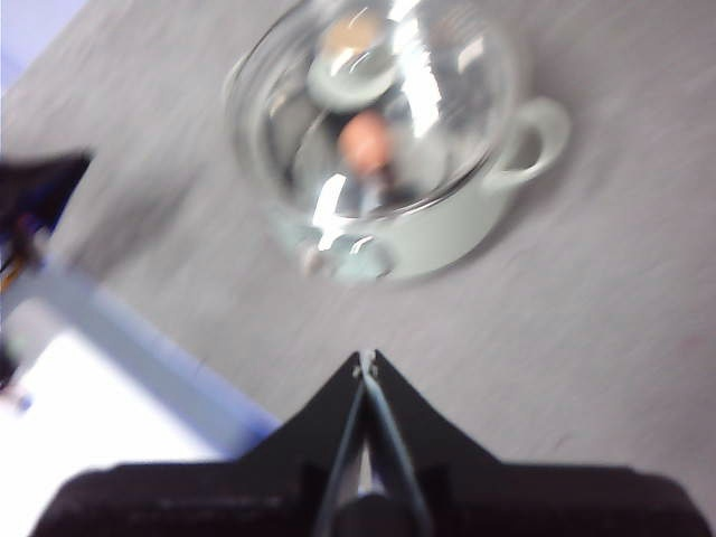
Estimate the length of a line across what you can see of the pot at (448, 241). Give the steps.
True size ~ 23.1 cm
Edge pixels: (271, 206), (511, 38)
Size in pixels = sqrt((511 - 271)**2 + (206 - 38)**2) = 293 px
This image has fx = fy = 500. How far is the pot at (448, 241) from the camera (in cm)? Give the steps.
Depth = focal length * true size / size in pixels = 500 * 23.1 / 293 = 39.4 cm
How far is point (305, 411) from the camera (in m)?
0.096
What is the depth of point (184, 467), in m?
0.057
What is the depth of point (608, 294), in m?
0.453
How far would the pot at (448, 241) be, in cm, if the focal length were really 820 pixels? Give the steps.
Depth = focal length * true size / size in pixels = 820 * 23.1 / 293 = 64.6 cm
